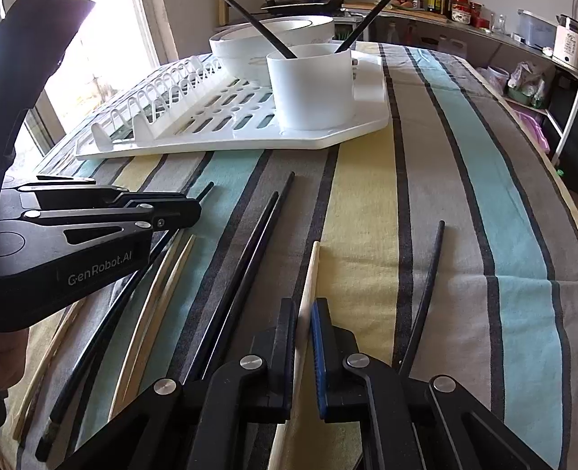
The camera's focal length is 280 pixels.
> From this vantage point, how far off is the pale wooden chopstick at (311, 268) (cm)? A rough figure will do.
14 centimetres
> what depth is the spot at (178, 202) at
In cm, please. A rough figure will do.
15 centimetres
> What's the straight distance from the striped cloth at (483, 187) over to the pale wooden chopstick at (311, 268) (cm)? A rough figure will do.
14 centimetres
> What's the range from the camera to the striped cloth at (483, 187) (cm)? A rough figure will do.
17 centimetres
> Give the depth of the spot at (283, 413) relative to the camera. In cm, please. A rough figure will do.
6 centimetres
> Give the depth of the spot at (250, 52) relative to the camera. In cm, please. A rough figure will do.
25 centimetres
